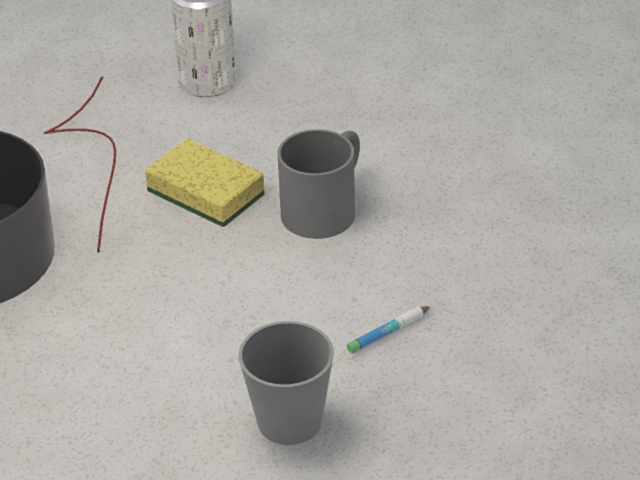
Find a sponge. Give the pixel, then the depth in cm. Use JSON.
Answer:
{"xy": [205, 182], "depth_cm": 171.3}

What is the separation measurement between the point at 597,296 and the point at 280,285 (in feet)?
0.996

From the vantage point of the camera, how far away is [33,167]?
1.670 metres

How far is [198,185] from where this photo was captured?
1.709 m

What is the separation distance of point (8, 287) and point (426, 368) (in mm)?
410

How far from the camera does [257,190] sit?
5.662 feet

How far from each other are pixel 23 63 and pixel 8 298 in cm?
41.1

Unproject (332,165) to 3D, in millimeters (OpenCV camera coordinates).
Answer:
(13, -76, 1712)

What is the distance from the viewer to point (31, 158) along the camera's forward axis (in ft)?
5.462

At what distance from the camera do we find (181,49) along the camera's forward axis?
184.6 centimetres

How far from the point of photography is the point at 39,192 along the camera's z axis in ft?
5.261

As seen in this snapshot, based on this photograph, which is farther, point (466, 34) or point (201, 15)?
point (466, 34)

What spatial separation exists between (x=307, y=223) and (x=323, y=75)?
0.288 metres

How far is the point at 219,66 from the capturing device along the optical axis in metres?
1.854

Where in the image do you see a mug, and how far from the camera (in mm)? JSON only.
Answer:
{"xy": [318, 193], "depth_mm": 1648}

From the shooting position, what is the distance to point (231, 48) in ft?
6.094

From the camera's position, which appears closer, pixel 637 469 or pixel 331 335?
pixel 637 469

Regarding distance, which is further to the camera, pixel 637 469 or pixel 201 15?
pixel 201 15

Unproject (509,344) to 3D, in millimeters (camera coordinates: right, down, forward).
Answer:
(175, 97, 1560)
